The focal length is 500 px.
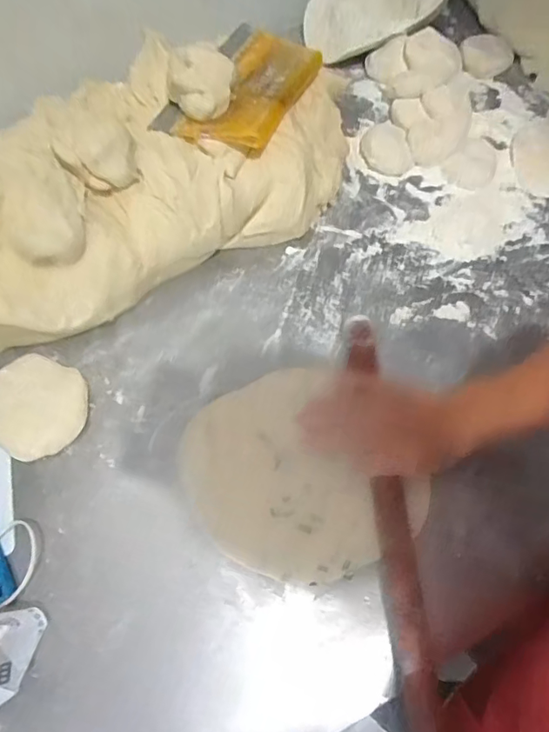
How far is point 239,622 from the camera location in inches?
17.04

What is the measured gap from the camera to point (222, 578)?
44.9cm

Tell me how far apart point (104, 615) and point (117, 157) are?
0.432m

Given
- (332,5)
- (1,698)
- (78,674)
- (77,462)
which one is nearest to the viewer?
(1,698)

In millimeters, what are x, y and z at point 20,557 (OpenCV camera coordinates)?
(-241, 183, 456)

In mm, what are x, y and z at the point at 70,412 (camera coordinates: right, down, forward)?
(-207, 49, 507)

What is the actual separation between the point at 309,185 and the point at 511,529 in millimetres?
419

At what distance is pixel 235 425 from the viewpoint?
511 millimetres

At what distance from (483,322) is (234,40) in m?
0.432

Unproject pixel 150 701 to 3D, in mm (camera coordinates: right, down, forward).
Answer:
(-110, 295, 408)

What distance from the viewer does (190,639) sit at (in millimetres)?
429

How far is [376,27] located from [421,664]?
739 millimetres

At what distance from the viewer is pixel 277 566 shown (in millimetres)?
452

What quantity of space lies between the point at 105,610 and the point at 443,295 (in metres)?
0.487

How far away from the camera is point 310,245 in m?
0.615

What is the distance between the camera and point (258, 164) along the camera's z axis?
1.852 ft

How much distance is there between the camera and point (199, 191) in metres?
0.541

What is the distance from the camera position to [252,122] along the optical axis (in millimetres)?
545

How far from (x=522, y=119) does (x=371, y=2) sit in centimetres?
24.7

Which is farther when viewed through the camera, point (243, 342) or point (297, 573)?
point (243, 342)

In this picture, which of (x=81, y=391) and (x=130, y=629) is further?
(x=81, y=391)

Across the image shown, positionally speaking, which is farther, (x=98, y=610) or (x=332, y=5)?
(x=332, y=5)

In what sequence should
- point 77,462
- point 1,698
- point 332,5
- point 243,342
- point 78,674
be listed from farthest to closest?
point 332,5
point 243,342
point 77,462
point 78,674
point 1,698
